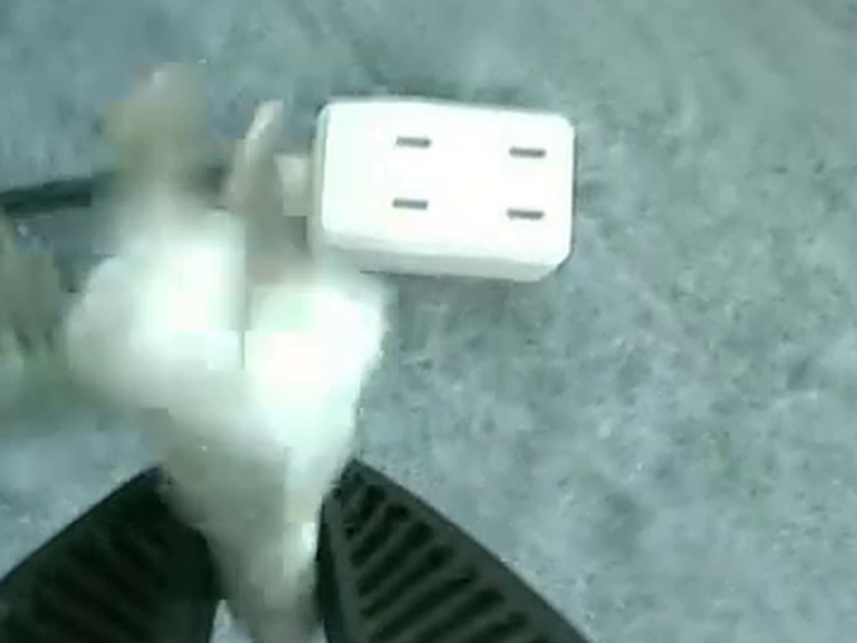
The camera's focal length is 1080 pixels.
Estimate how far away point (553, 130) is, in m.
0.20
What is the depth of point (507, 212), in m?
0.20
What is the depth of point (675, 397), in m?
0.21
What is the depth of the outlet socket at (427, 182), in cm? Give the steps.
Actual size: about 3.2 cm
Endpoints: (420, 275), (433, 103)
Apparent size = sqrt((433 - 420)^2 + (275 - 103)^2) = 172 px
Depth = focal length * actual size / apparent size = 1080 * 3.2 / 172 = 20.1 cm
